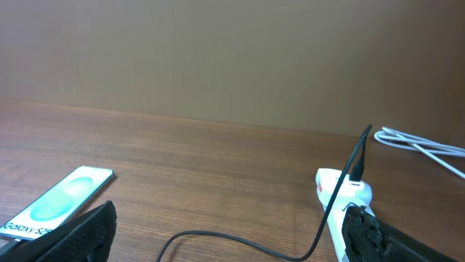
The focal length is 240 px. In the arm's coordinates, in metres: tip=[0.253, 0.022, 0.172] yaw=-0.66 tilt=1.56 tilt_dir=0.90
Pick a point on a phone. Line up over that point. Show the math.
Phone: pixel (54, 207)
Spot straight below the gripper: below the image
Gap right in the image ≈ -0.231 m
Gap up in the image ≈ 0.174 m
Image right, in the arm's axes = (cos(yaw), sin(yaw)) = (cos(-0.66), sin(-0.66)) = (0.790, -0.613)
Image up, in the arm's axes = (-sin(yaw), cos(yaw)) = (0.613, 0.790)
Move = gap right × image right + gap up × image up = -0.231 × (0.790, -0.613) + 0.174 × (0.613, 0.790) = (-0.076, 0.279) m
New position = tip + move = (0.253, 0.022) + (-0.076, 0.279) = (0.177, 0.301) m
Distance to move = √((-0.076)² + 0.279²) = 0.289 m
Lined up before the move (within 0.02 m)? 0.289 ≥ 0.02, so no
